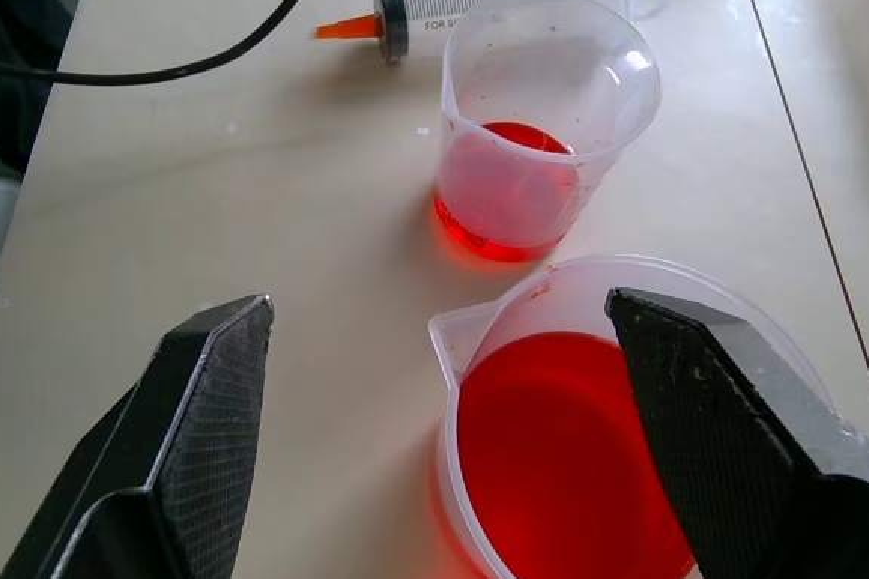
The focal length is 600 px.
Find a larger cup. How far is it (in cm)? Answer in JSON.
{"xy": [534, 98], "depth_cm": 26.1}
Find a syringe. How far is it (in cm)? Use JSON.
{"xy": [414, 20], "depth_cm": 29.6}
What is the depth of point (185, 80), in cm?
31.1
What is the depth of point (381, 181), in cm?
29.3
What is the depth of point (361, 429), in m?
0.245
